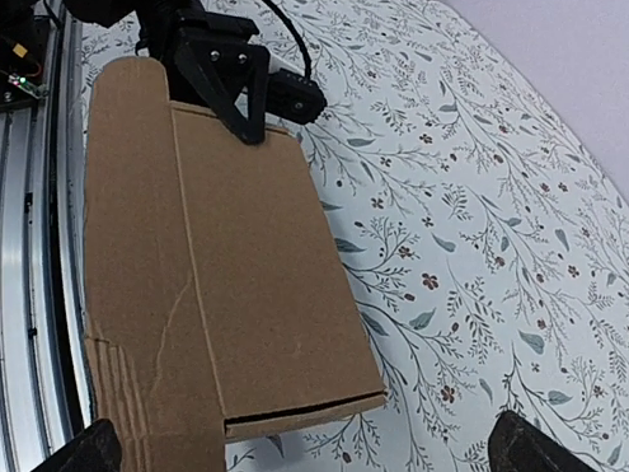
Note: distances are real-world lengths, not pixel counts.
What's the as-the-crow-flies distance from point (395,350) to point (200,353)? about 8.4 in
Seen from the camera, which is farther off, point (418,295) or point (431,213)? point (431,213)
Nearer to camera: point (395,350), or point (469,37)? point (395,350)
